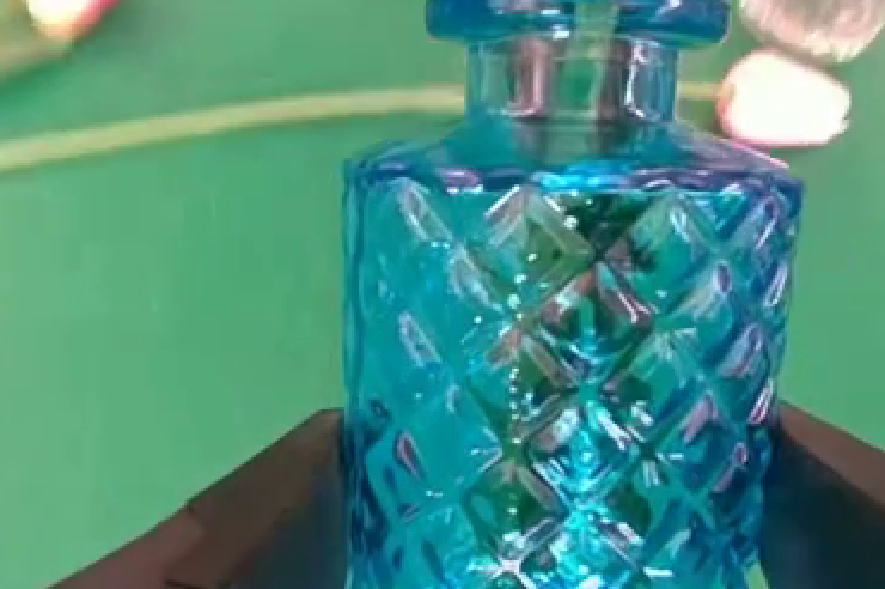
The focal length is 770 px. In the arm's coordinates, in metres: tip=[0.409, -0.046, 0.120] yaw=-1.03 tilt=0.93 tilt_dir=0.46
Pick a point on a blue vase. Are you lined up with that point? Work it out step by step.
Blue vase: pixel (572, 235)
Spot straight below the gripper: (531, 446)
Offset right in the image ≈ -0.004 m
Offset up in the image ≈ 0.005 m
Image right, in the arm's axes = (cos(yaw), sin(yaw)) = (cos(-1.03), sin(-1.03)) = (0.515, -0.857)
Image up, in the arm's axes = (-sin(yaw), cos(yaw)) = (0.857, 0.515)
Move = offset right × image right + offset up × image up = -0.004 × (0.515, -0.857) + 0.005 × (0.857, 0.515) = (0.002, 0.006) m
Goal = tip + move = (0.409, -0.046) + (0.002, 0.006) = (0.411, -0.040) m
Distance to move = √(0.002² + 0.006²) = 0.006 m
Lined up (within 0.02 m)? 0.006 < 0.02, so yes
